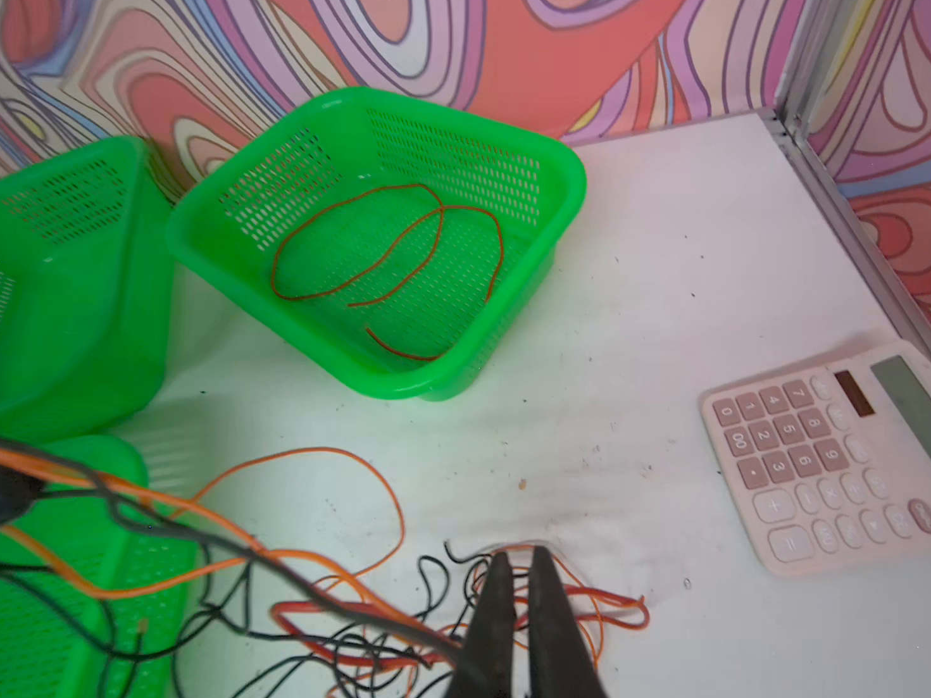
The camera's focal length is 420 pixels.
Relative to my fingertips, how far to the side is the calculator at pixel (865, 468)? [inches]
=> right 9.2
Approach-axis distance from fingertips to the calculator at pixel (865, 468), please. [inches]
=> 5.7
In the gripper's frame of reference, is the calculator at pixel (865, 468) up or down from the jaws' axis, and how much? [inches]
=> down 4.5
